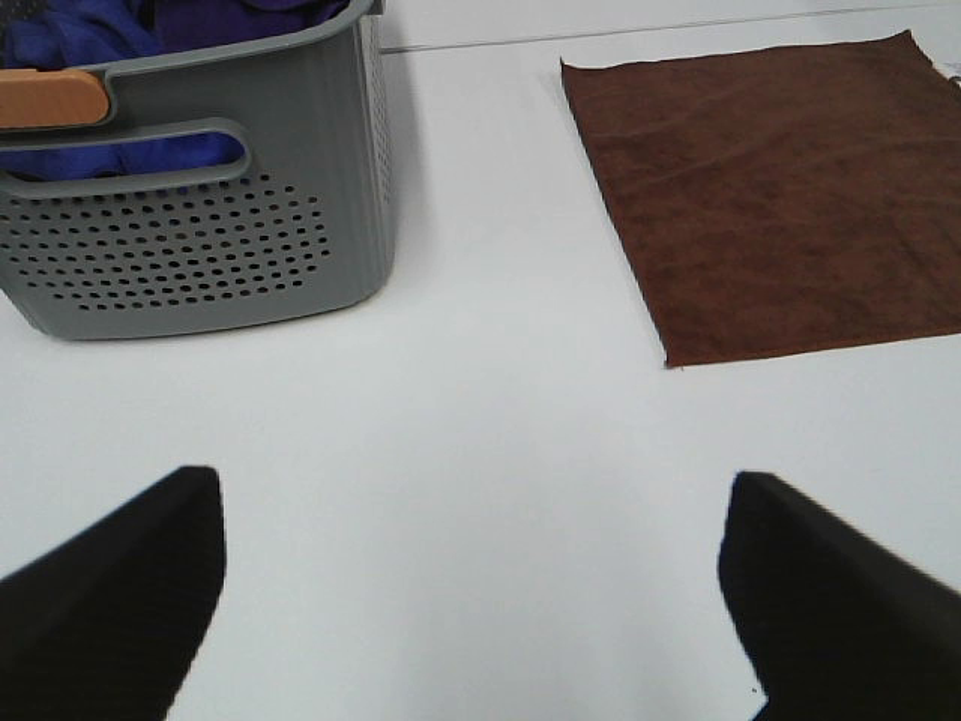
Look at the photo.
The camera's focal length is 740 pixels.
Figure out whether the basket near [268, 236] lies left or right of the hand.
Left for the basket near [268, 236].

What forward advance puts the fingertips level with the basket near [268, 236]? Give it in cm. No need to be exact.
31 centimetres forward.

